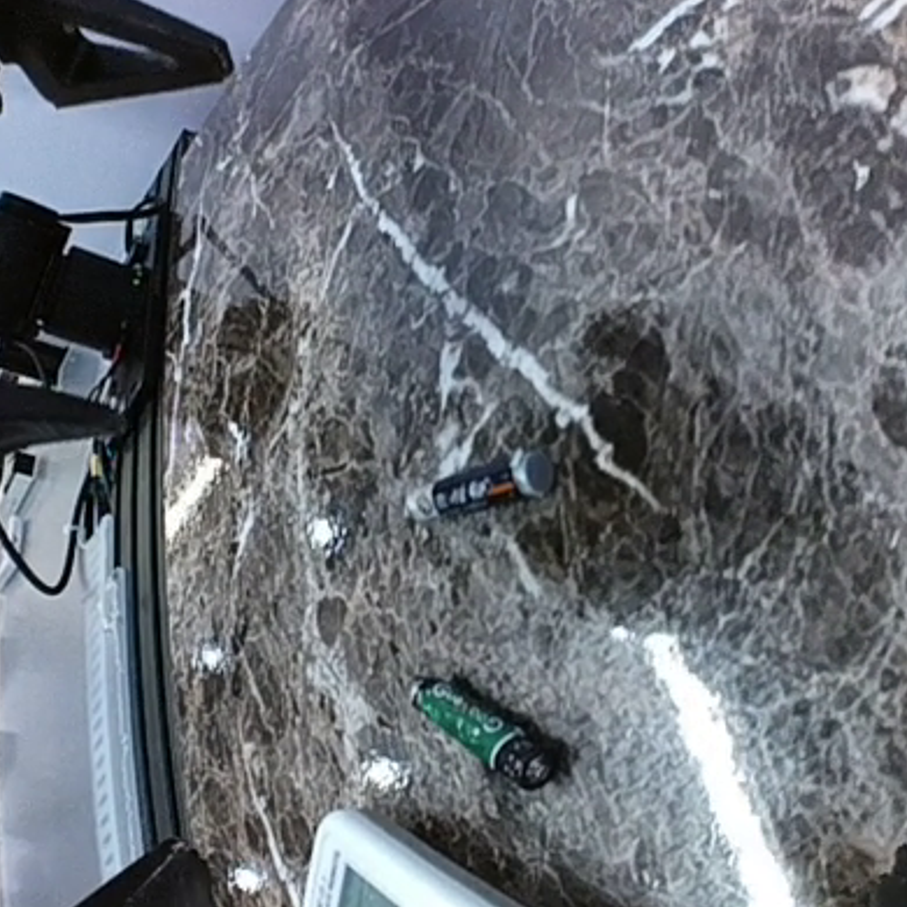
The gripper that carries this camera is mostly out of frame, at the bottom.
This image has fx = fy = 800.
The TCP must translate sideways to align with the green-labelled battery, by 0.8 centimeters to the left.
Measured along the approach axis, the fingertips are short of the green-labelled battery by 5.8 centimeters.
